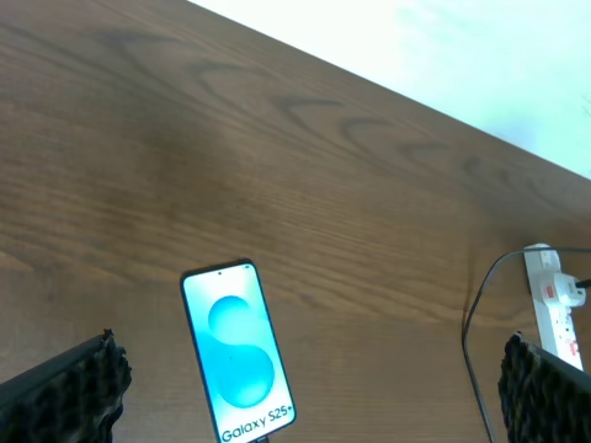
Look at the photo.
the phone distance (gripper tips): 296 mm.
